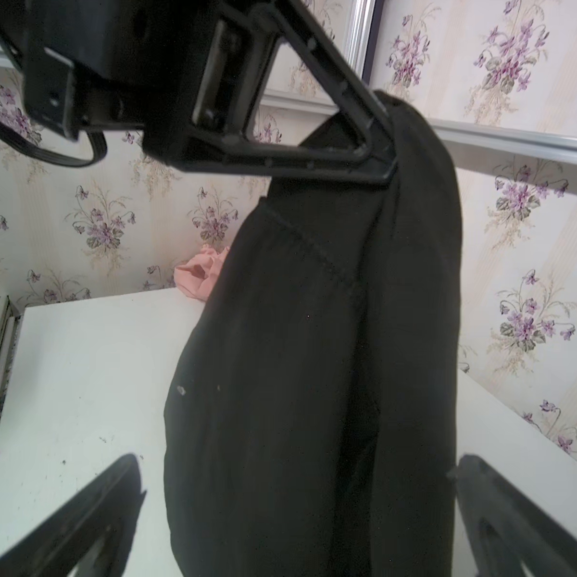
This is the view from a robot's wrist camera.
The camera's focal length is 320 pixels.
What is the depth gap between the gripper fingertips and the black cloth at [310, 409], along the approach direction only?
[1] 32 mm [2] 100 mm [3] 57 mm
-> 1
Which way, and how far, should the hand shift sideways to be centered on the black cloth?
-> 7 mm to the right.
